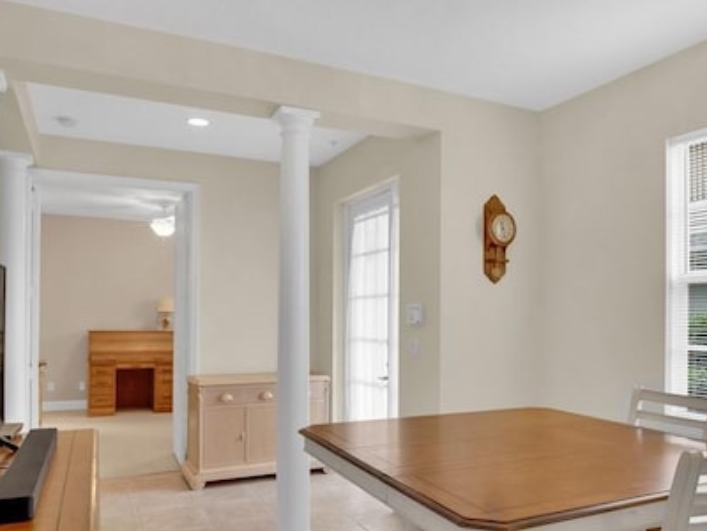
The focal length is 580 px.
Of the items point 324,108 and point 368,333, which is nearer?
point 324,108

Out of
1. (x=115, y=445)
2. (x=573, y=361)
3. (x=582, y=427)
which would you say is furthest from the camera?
(x=115, y=445)

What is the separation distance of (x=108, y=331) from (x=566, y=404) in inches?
245

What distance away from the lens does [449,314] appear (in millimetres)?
3475

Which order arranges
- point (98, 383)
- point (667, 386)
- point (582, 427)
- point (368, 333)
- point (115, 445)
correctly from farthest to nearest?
point (98, 383)
point (115, 445)
point (368, 333)
point (667, 386)
point (582, 427)

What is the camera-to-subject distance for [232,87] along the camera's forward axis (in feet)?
9.72

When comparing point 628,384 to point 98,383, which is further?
point 98,383

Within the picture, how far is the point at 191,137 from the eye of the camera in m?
4.37

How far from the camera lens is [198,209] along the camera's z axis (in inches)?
187

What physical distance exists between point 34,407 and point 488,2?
416 centimetres

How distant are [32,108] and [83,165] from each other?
0.69 meters

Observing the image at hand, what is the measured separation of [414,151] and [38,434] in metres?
2.73

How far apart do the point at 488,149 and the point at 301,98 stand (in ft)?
4.14

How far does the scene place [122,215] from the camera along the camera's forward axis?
23.6 ft

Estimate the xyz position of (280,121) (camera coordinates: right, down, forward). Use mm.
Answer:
(-395, -764, 3193)

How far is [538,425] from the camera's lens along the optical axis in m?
2.22

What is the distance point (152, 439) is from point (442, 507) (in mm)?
5221

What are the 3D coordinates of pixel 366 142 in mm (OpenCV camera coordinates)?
(99, -911, 4466)

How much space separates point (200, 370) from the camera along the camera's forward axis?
15.2 ft

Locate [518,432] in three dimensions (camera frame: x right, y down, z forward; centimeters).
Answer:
(61, 62, 208)

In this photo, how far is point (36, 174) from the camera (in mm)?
4366

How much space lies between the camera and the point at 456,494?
136 cm

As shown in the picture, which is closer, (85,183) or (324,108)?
(324,108)
